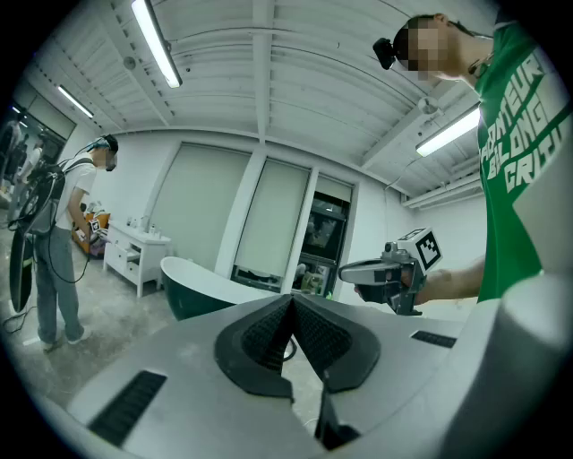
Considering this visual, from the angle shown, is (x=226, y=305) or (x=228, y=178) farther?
(x=228, y=178)

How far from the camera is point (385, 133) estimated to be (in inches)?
51.44

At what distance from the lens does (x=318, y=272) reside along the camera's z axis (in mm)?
2158

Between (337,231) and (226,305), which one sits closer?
(226,305)

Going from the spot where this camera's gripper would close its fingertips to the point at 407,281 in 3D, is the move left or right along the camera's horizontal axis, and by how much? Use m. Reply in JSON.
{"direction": "right", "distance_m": 0.200}

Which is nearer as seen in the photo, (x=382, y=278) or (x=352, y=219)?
(x=382, y=278)

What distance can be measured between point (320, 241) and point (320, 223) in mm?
297

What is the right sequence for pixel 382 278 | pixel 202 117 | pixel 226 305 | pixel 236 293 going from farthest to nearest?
pixel 202 117 > pixel 236 293 > pixel 226 305 > pixel 382 278

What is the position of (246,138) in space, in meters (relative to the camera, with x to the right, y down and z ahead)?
(-0.689, -1.445, 1.880)

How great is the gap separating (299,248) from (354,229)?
0.91 m

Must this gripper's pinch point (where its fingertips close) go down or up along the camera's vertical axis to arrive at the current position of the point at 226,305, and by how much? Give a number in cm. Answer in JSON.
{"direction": "down", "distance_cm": 63.4}

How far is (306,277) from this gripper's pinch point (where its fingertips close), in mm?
2153

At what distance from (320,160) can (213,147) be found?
1830 mm

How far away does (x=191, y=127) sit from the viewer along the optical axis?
5.374 feet

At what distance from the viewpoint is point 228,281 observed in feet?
5.25

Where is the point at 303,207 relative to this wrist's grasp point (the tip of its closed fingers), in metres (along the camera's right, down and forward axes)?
(0.195, -0.366, 1.833)

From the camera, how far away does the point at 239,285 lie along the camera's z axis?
5.301 feet

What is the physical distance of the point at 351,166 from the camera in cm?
194.0

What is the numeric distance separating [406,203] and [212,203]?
10.899ft

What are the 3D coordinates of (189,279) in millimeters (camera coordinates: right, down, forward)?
(-1204, 602, 1357)

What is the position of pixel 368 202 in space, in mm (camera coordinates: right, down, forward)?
(1299, -446, 2050)

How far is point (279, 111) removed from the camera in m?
1.45

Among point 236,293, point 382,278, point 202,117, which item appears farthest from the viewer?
point 202,117

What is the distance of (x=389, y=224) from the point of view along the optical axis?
2057mm

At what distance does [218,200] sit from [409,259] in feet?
7.26

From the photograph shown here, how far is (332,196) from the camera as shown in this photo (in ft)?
7.19

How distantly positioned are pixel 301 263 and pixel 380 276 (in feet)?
6.45
